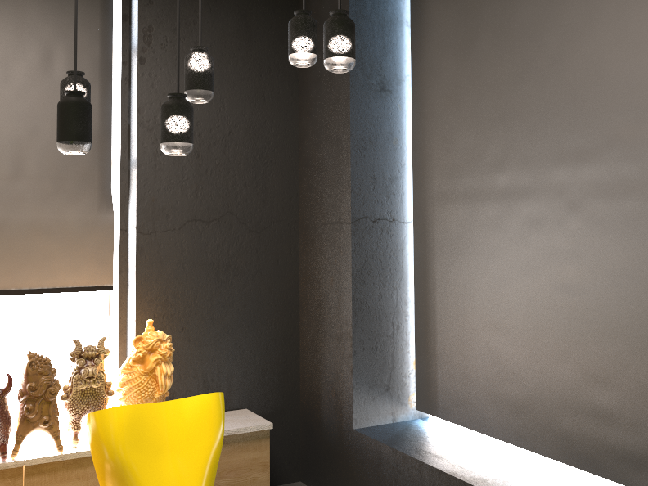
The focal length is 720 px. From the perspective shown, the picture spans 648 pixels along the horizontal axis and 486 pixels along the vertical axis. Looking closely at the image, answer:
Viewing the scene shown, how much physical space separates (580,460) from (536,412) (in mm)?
310

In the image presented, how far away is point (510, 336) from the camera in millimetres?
3781

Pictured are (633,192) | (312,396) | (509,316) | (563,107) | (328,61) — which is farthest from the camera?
(328,61)

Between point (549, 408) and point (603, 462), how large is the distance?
1.16 ft

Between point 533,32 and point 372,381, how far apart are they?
2195mm

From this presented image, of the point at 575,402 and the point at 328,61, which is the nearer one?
the point at 575,402

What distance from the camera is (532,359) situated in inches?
144

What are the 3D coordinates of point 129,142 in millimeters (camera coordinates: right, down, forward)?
(-1226, -632, 4524)

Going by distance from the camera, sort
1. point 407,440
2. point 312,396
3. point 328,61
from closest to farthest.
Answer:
1. point 407,440
2. point 312,396
3. point 328,61

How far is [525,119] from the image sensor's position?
3631 millimetres

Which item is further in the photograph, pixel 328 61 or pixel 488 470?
pixel 328 61

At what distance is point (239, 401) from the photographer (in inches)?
186

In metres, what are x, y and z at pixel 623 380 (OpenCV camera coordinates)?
(1.29, 0.59, 3.18)

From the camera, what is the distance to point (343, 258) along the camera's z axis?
14.5 feet

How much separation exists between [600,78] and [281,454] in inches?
122

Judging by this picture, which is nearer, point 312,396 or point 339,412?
point 339,412

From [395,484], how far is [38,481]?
1.85m

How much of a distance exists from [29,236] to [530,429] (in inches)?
118

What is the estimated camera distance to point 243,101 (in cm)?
470

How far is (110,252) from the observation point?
4.52 meters

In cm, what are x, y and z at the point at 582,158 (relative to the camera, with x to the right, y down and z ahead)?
(119, -39, 333)

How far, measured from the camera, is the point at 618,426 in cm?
322

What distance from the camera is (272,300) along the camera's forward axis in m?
4.83
